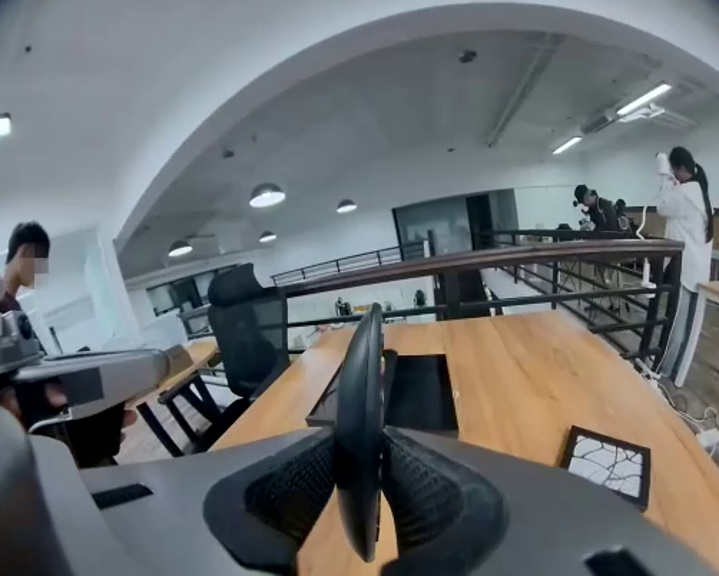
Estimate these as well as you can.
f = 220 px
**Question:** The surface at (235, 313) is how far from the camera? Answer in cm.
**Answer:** Around 104.9 cm.

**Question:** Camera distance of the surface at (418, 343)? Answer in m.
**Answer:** The surface at (418, 343) sits about 0.699 m away.

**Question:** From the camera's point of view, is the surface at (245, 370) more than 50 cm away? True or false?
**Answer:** True.

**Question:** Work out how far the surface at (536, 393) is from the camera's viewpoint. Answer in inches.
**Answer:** I'd estimate 13.8 in.

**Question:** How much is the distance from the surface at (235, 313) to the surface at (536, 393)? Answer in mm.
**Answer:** Approximately 1256 mm.

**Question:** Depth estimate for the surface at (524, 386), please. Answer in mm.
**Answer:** Estimated at 382 mm.

